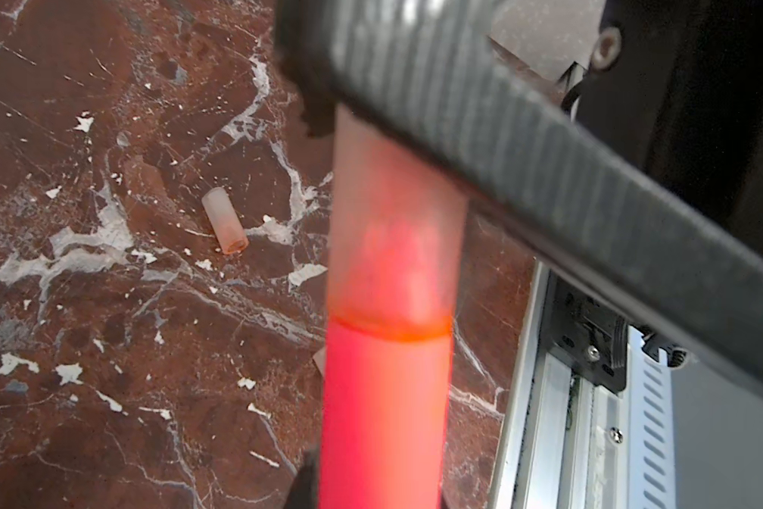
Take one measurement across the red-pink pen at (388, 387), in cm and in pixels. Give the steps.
True span: about 1.6 cm
Edge pixels: (323, 384), (449, 391)
Span in pixels = sqrt((449 - 323)^2 + (391 - 384)^2) = 126 px
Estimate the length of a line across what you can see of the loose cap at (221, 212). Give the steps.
True span: about 3.9 cm
Edge pixels: (211, 188), (237, 252)
Span in pixels = sqrt((237 - 211)^2 + (252 - 188)^2) = 69 px
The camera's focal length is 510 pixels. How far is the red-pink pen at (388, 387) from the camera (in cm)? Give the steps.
Distance = focal length * true span / span in pixels = 510 * 1.6 / 126 = 6.5 cm
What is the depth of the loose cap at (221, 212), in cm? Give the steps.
Distance = focal length * true span / span in pixels = 510 * 3.9 / 69 = 28.8 cm
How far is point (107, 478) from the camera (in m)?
0.219
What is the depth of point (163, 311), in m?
0.267
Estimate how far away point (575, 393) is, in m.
0.357
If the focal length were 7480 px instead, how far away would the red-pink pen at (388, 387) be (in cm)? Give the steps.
Distance = focal length * true span / span in pixels = 7480 * 1.6 / 126 = 95.0 cm
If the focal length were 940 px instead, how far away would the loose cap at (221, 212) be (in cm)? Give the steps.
Distance = focal length * true span / span in pixels = 940 * 3.9 / 69 = 53.1 cm
